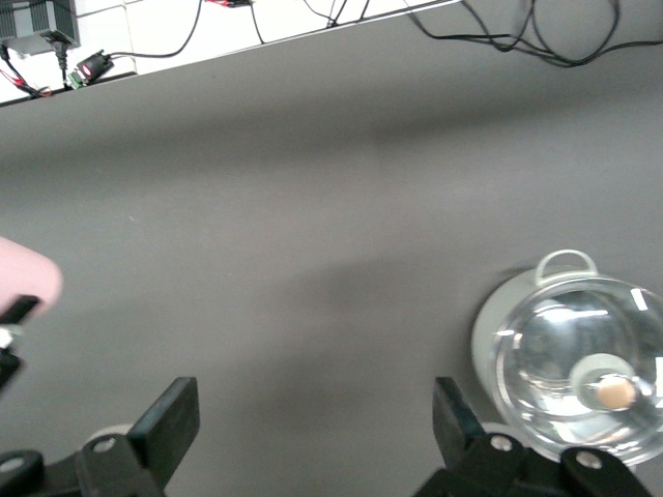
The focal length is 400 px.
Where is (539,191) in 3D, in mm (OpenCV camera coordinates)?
(315, -91, 614)

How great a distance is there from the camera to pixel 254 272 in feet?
2.263

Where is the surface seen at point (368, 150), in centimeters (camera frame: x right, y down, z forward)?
(5.5, -16.1, 65.1)

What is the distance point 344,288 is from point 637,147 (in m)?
0.491

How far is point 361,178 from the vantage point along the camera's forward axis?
0.655 m

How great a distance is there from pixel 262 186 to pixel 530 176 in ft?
1.410

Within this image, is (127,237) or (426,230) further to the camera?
(127,237)

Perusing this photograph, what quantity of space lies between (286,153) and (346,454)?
0.520 meters

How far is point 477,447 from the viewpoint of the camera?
0.348 ft

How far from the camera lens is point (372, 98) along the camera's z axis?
0.646m

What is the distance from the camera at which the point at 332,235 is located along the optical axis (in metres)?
0.666

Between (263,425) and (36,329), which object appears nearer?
(263,425)

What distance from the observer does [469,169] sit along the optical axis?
0.628 metres

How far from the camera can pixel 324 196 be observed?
0.665 m

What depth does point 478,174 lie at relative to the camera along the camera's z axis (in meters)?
0.627

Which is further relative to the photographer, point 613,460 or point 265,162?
point 265,162

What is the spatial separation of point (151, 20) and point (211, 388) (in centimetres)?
66.3
